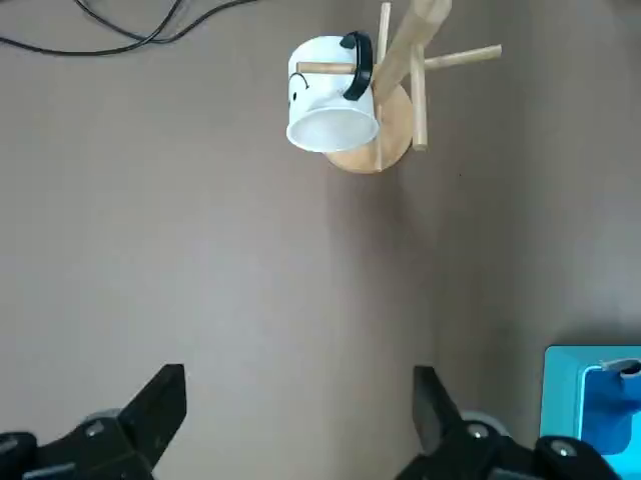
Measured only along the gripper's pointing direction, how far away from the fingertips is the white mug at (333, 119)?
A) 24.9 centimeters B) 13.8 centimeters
A
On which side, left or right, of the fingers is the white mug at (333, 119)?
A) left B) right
B
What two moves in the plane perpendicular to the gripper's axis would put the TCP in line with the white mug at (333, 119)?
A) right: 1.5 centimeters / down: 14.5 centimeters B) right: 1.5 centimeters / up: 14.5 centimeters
B
